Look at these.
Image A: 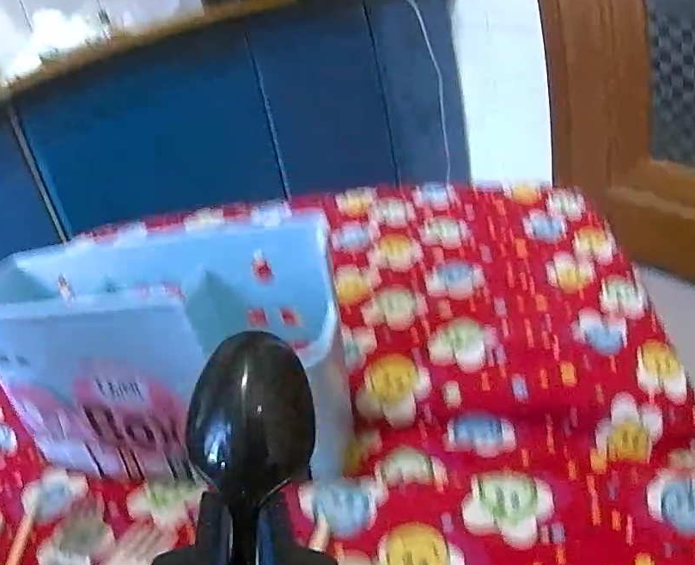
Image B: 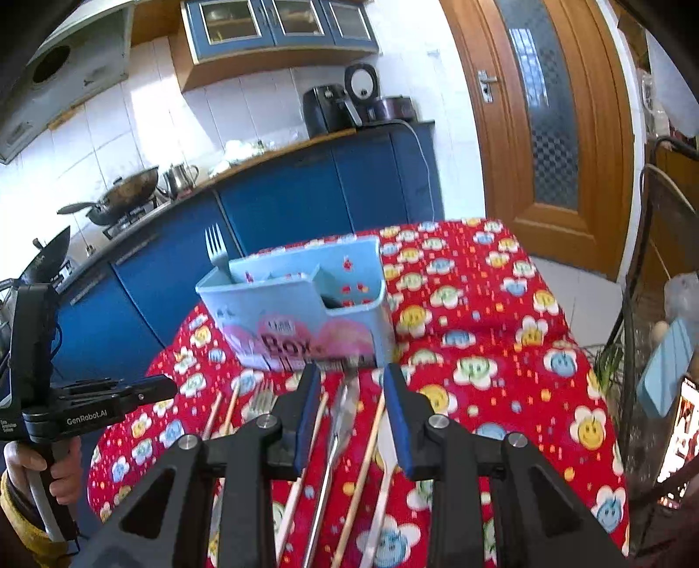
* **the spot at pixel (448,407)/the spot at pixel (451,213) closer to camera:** The spot at pixel (448,407).
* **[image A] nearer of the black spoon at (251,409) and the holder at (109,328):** The black spoon.
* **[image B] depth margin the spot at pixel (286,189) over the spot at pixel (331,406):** 61 centimeters.
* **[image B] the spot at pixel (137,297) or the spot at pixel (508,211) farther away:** The spot at pixel (508,211).
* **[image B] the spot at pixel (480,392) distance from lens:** 20 centimeters.
